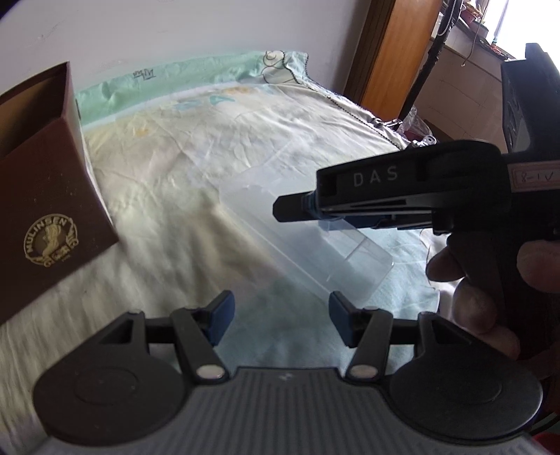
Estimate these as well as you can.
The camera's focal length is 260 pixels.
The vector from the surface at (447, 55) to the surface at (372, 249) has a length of 71.0 inches.
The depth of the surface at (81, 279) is 5.8 inches.
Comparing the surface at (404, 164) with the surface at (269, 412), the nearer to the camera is the surface at (269, 412).
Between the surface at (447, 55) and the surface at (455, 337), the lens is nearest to the surface at (455, 337).
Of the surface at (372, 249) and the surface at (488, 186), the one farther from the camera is the surface at (372, 249).
